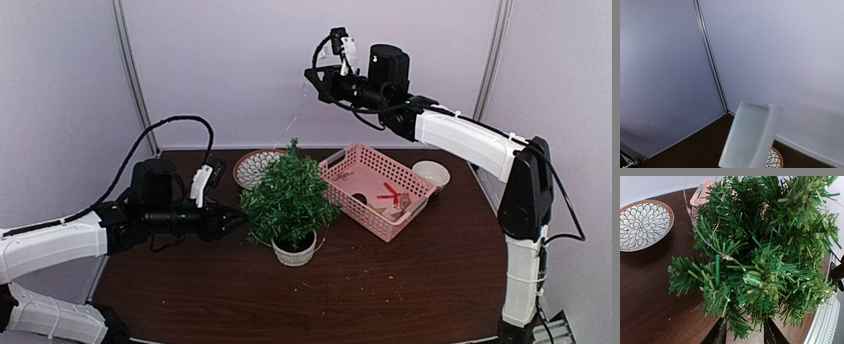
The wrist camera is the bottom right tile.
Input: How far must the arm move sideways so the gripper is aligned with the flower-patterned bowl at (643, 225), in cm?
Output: Roughly 29.3 cm to the left for the flower-patterned bowl at (643, 225).
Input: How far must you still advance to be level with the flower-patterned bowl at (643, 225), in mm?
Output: Estimated 224 mm.
